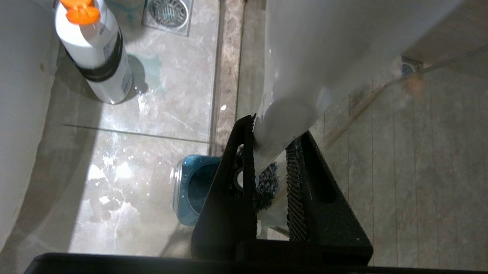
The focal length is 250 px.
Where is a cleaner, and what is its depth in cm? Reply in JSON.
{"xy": [93, 53], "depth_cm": 30.2}
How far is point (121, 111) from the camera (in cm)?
49.6
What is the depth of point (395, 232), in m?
0.633
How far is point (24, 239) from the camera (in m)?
0.410
